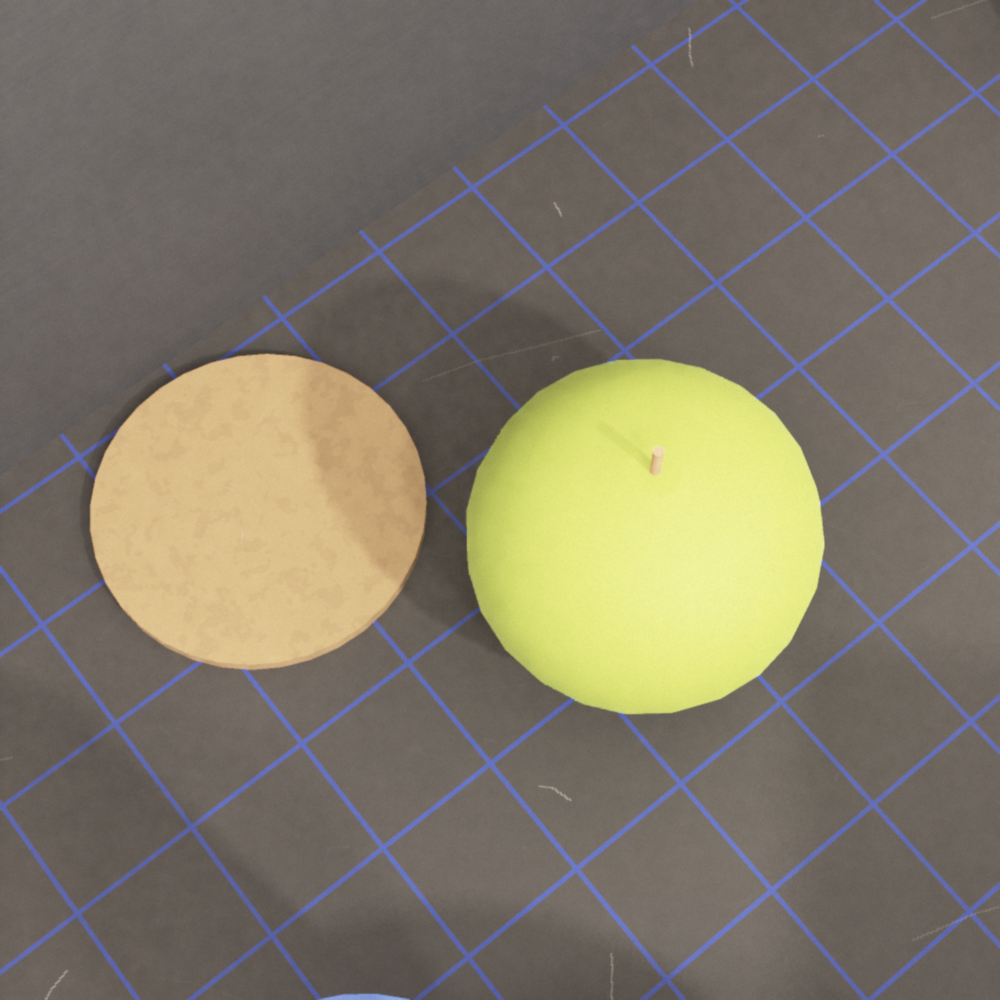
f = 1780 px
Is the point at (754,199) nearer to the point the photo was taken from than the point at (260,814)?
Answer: no
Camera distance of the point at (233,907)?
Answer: 0.42 m
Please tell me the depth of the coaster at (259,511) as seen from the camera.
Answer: 0.46 m
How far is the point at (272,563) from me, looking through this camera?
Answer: 0.45 m
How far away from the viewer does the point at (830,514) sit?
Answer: 0.46 m
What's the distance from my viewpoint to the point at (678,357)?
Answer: 0.48 m
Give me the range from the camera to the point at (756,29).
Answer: 0.52 m
